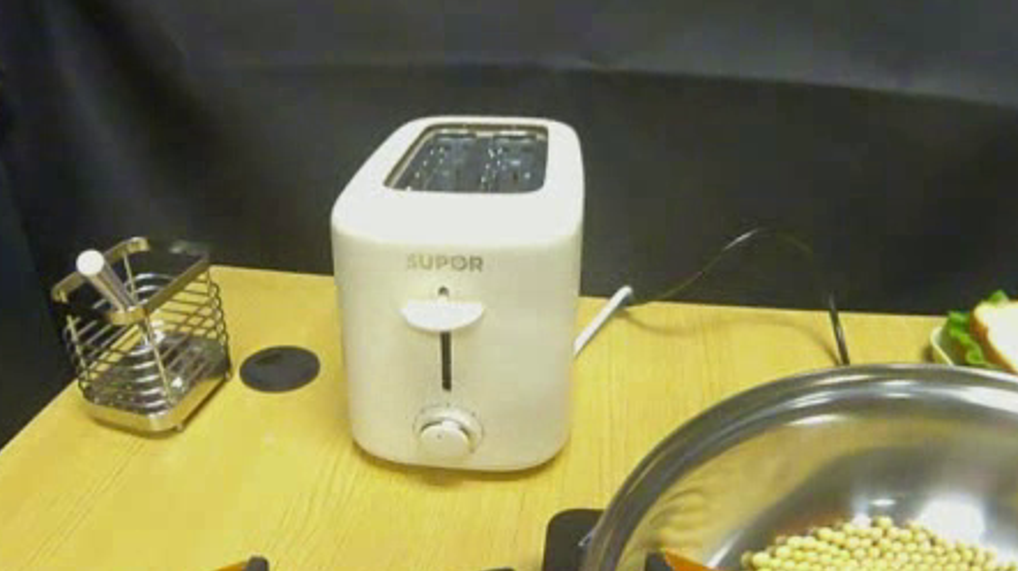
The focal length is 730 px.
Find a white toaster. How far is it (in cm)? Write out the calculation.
Location: (454, 226)
Endpoints: (336, 286), (575, 296)
Size in pixels = √((575 - 336)² + (296 - 286)²) = 239 px
Physical size ≈ 11.1 cm
Distance = focal length · physical size / size in pixels = 730 · 11.1 / 239 = 33.9 cm
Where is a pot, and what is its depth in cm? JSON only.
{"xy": [968, 452], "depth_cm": 24.4}
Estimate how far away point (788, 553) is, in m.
0.240
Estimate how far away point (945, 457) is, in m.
0.247
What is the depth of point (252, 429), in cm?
40.5
